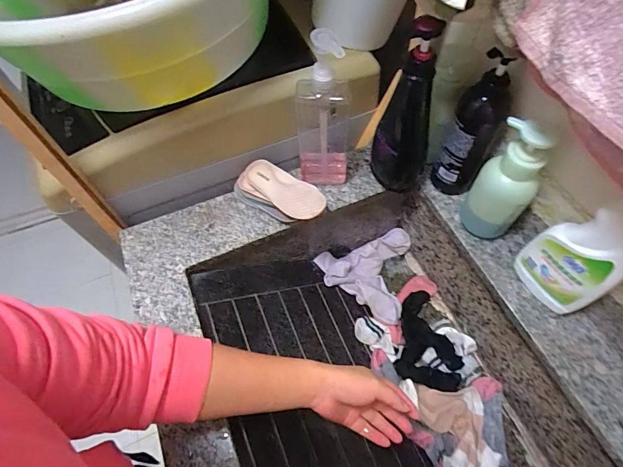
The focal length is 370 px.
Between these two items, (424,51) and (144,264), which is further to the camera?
(144,264)

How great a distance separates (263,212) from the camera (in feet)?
1.963

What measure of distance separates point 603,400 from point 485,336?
189 mm

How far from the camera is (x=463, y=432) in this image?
0.587m

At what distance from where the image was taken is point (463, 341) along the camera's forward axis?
2.181 ft

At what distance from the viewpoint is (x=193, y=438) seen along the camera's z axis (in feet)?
1.468

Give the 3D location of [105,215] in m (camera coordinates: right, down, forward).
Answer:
(-0.304, -0.027, 0.567)

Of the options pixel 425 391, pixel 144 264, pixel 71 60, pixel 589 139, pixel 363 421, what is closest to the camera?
pixel 589 139

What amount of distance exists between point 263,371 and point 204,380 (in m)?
0.063

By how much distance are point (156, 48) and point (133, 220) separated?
28.8 centimetres

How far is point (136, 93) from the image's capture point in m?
0.470

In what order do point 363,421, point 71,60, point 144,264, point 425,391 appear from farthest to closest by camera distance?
1. point 425,391
2. point 144,264
3. point 363,421
4. point 71,60

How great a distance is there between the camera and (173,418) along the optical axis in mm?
373

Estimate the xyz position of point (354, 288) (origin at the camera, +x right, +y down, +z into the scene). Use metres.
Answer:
(0.084, 0.105, 0.713)

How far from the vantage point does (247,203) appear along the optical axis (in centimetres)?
60.5

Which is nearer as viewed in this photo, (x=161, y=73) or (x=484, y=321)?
(x=161, y=73)

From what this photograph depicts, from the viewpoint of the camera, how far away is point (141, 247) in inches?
22.68

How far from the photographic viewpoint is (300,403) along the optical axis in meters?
0.429

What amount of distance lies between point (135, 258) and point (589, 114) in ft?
1.913

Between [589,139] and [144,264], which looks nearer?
[589,139]

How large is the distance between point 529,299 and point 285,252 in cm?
39.0

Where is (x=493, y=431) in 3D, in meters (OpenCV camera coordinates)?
(0.299, 0.325, 0.607)

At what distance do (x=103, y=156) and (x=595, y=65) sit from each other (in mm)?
568
